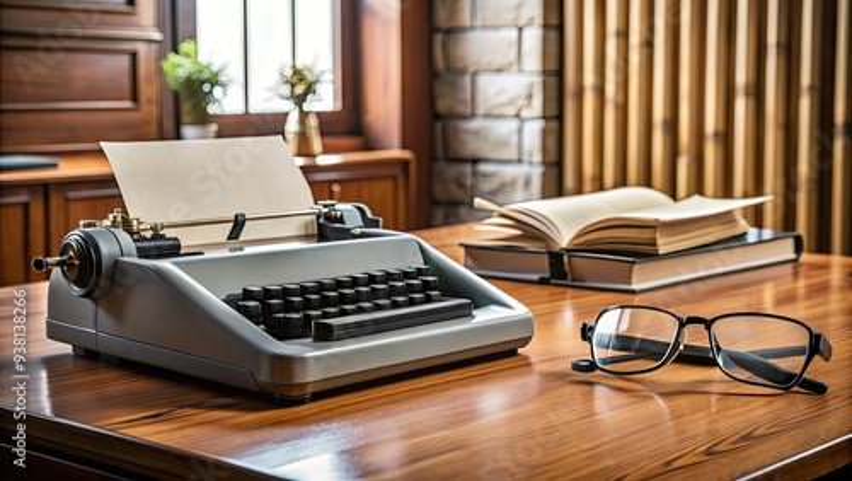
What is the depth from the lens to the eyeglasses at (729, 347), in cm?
152.0
